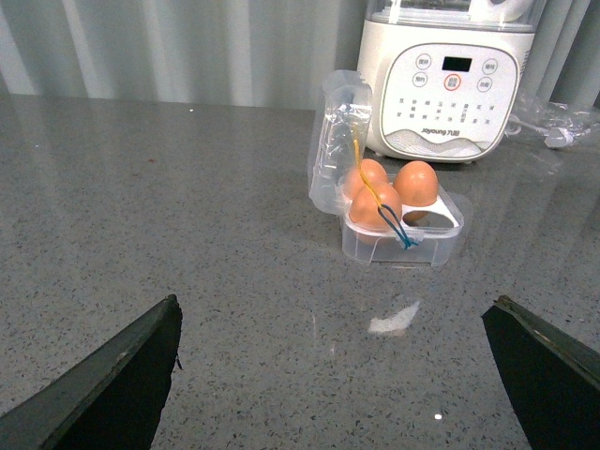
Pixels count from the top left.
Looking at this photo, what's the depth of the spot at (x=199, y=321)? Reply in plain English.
From where the picture was taken, the spot at (x=199, y=321) is about 25.5 centimeters away.
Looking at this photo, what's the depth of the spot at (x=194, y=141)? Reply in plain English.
From where the picture was taken, the spot at (x=194, y=141) is about 55.2 centimeters away.
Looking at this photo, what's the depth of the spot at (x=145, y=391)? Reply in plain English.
From where the picture was taken, the spot at (x=145, y=391) is about 8.1 centimeters away.
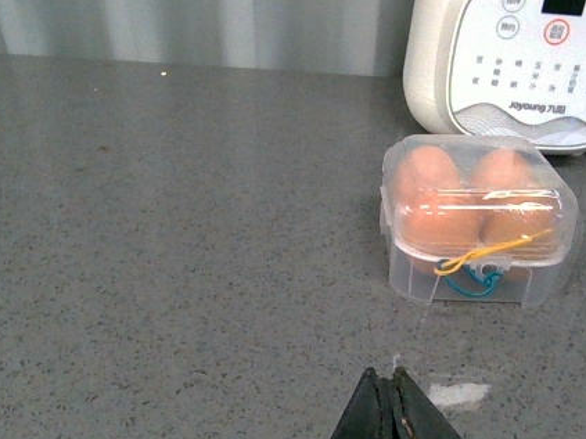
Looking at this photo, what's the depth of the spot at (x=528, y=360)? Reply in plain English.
From where the picture was taken, the spot at (x=528, y=360) is about 26.7 centimeters away.
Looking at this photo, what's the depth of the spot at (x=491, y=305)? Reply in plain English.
From where the picture was taken, the spot at (x=491, y=305) is about 30.7 centimeters away.
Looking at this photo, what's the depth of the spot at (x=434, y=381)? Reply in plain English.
From where the picture was taken, the spot at (x=434, y=381) is about 25.4 centimeters away.
